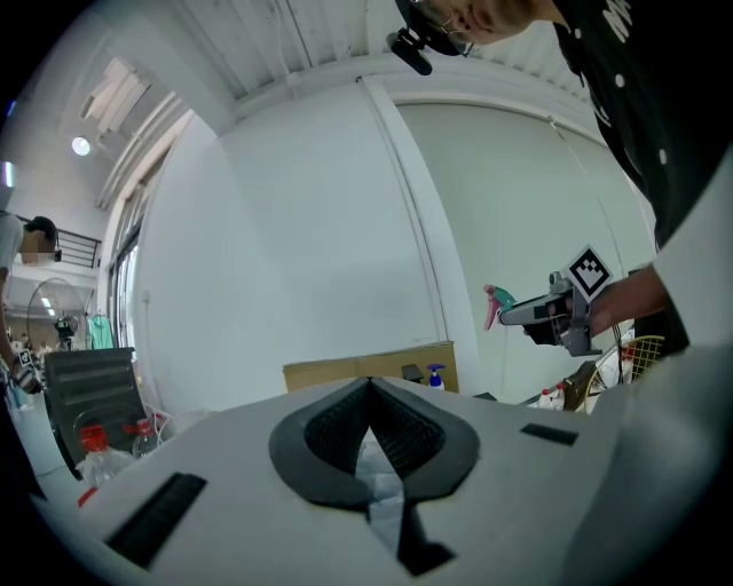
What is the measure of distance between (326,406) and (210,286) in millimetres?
984

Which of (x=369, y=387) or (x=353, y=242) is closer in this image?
(x=369, y=387)

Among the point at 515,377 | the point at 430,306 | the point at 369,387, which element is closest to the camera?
the point at 369,387

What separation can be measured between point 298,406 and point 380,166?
825mm

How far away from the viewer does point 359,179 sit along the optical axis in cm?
64.7

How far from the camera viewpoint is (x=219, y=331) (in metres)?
0.66

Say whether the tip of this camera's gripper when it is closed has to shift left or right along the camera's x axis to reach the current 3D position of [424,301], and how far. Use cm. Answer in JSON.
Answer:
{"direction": "right", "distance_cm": 18.6}

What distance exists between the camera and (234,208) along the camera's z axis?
27.88 inches

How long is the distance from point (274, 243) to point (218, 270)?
13.88 inches

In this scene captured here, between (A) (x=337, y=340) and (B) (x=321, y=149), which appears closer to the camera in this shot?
(A) (x=337, y=340)

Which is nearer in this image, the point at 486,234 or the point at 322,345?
the point at 322,345

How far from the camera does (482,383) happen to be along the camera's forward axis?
502mm

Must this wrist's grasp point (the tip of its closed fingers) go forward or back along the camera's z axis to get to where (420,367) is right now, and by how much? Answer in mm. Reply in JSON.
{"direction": "forward", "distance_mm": 414}

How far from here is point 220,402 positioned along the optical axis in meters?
0.62

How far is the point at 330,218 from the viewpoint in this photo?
2.104 ft

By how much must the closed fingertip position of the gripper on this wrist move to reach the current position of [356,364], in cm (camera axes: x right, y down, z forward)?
(-4.4, 19.9, 44.8)

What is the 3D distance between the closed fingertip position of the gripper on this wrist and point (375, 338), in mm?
480

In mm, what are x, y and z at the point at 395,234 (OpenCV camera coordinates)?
(102, -206, 607)

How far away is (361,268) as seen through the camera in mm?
608

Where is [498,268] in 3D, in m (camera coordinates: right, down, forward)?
(0.633, -0.106, 0.715)

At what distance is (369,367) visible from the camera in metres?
0.55

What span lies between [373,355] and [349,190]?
0.64 m

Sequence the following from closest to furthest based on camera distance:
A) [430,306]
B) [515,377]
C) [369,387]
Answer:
[369,387] → [430,306] → [515,377]

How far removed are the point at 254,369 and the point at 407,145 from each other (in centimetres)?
117.2

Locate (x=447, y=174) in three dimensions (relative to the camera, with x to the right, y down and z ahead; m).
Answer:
(0.432, -0.630, 0.786)

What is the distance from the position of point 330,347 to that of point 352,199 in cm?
57.1

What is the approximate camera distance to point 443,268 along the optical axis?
560mm
